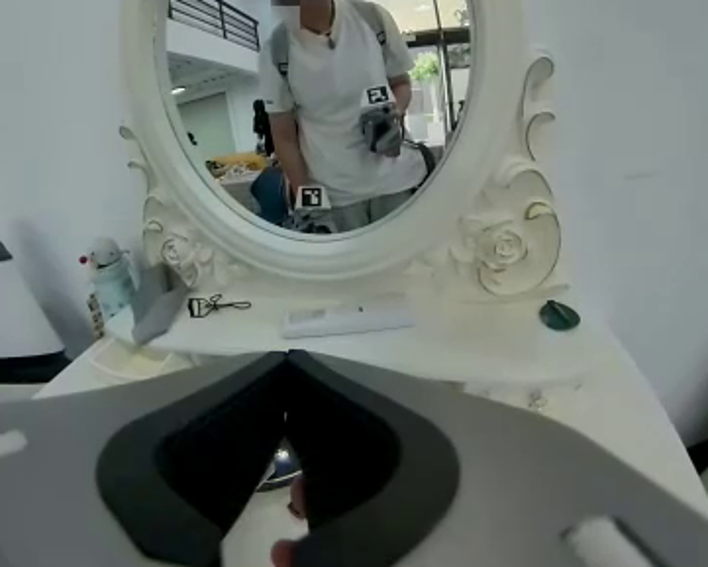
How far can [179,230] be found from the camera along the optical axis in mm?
430

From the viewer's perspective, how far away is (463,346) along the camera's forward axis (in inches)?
14.75

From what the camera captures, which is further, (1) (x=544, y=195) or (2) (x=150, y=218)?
(2) (x=150, y=218)

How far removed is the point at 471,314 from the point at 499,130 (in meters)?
0.239

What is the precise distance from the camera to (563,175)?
0.327 metres

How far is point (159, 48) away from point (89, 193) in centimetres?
33.5

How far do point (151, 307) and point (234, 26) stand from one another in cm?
458.0

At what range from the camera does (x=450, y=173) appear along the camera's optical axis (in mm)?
352

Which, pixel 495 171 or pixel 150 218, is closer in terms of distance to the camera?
pixel 495 171

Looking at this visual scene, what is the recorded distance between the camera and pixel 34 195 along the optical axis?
1.504ft

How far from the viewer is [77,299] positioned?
25.04 inches

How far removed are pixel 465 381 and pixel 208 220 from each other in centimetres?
40.1

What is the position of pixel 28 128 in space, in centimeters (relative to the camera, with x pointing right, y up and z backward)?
(-73.0, 31.1, -35.7)

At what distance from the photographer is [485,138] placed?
0.314 meters

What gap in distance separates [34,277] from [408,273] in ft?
3.704

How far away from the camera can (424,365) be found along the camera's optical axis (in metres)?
0.356

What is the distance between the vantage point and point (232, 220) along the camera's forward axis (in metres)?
0.415

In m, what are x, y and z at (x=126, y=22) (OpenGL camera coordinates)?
(-0.322, 0.369, -0.240)

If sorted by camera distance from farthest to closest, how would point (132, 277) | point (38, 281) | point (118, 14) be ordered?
point (38, 281)
point (132, 277)
point (118, 14)

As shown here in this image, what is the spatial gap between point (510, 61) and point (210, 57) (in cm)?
409.2

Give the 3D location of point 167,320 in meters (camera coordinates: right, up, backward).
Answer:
(-0.287, -0.071, -0.417)

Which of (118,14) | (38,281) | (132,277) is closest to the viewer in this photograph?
(118,14)

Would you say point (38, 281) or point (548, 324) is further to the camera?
point (38, 281)
